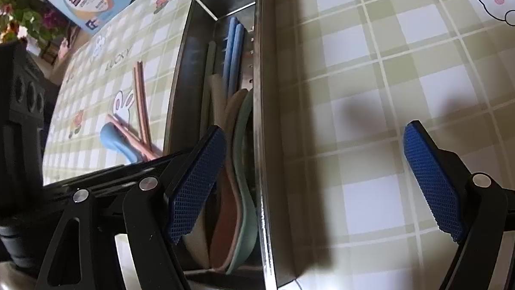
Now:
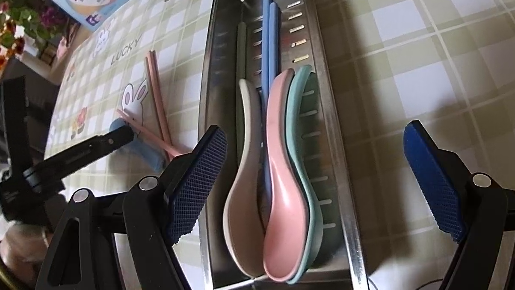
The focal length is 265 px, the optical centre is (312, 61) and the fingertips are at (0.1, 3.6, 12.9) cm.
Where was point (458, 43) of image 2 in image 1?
[399, 71]
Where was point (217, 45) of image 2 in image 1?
[190, 61]
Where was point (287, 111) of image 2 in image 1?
[236, 128]
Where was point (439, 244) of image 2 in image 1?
[355, 259]
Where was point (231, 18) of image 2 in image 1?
[205, 36]
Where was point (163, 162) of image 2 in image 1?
[143, 166]
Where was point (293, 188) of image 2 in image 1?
[232, 194]
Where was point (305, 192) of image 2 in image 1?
[242, 199]
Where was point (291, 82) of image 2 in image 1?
[242, 102]
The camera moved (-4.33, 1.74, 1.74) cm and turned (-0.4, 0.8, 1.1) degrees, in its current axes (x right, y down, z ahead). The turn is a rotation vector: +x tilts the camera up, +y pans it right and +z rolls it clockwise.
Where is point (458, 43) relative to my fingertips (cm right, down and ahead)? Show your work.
Match in image 1: (399, 71)
Lens distortion: too large to triangulate
Depth by eye ≈ 16.7 cm
Right of the camera ≈ 10.3 cm
Down from the camera ≈ -1.3 cm
Offset = (right, down, depth) − fingertips = (10.3, -1.3, 16.7) − (0.1, 3.6, 12.9) = (10.2, -4.9, 3.8) cm
Between the fingers? no
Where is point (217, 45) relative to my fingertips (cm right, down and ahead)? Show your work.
Match in image 1: (190, 61)
Lens distortion: too large to triangulate
Depth by eye ≈ 21.1 cm
Right of the camera ≈ -7.9 cm
Down from the camera ≈ -1.4 cm
Offset = (right, down, depth) − fingertips = (-7.9, -1.4, 21.1) − (0.1, 3.6, 12.9) = (-8.0, -5.0, 8.2) cm
Between the fingers? no
